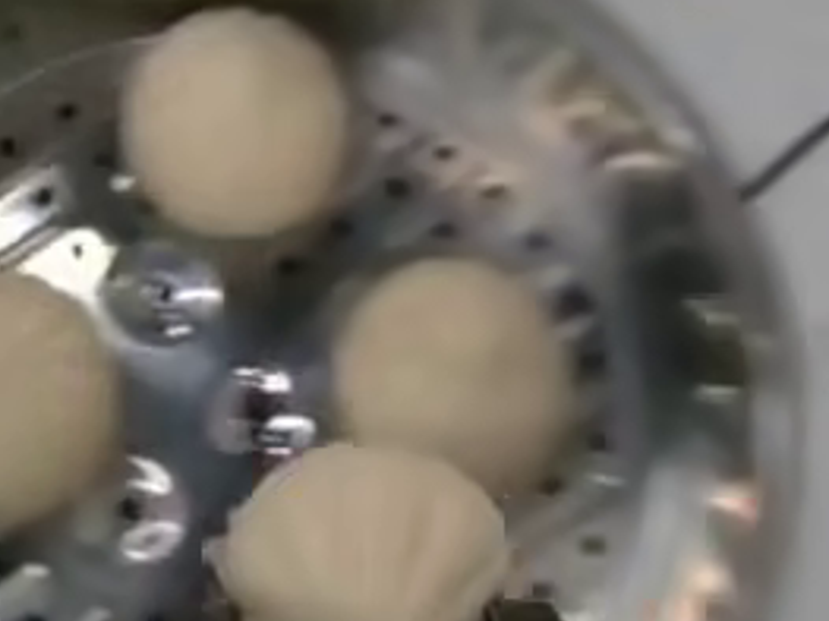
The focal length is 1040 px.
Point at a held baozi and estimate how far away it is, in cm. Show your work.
Position in the image: (364, 575)
Opposite edges: (222, 583), (502, 583)
Size in the image = 502 − 222 = 280 px
Actual size ≈ 6.3 cm
Depth = focal length × actual size / size in the image = 1040 × 6.3 / 280 = 23.4 cm
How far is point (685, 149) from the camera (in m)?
0.302
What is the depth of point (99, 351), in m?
0.296
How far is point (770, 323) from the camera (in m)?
0.294
